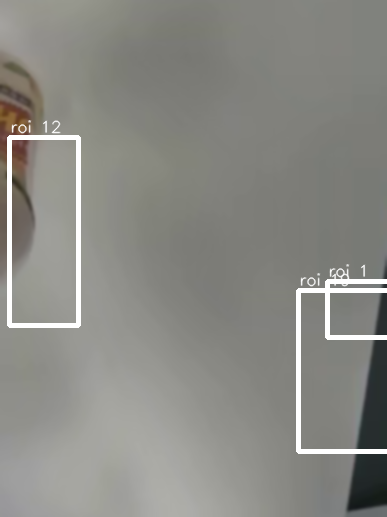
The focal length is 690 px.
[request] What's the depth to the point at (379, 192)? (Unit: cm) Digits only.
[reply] 50.0
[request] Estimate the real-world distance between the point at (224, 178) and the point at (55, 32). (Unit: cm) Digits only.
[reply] 14.9
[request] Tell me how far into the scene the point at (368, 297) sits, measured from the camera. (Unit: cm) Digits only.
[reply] 55.7
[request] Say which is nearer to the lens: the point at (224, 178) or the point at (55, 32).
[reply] point at (55, 32)
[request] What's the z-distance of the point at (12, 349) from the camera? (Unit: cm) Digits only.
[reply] 55.3
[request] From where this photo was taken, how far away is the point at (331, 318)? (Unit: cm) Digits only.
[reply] 56.8
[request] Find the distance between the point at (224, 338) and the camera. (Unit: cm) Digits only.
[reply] 57.2
